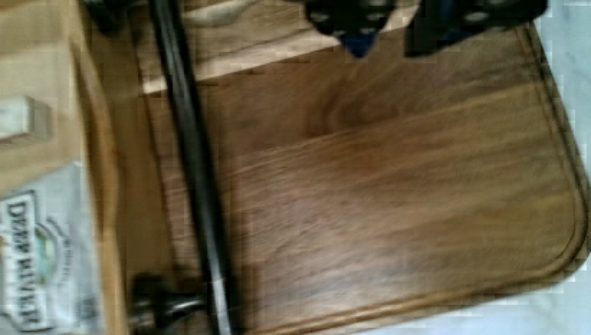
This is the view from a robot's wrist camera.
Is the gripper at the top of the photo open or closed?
The gripper looks open, with a gap between its two dark fingertips.
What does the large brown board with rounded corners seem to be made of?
Wood
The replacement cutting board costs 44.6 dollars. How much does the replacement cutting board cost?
44.6 dollars
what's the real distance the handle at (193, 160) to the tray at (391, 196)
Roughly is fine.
About 15 centimeters, straight-line.
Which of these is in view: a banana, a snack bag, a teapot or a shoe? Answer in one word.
Bag
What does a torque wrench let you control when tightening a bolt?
How much torque is applied
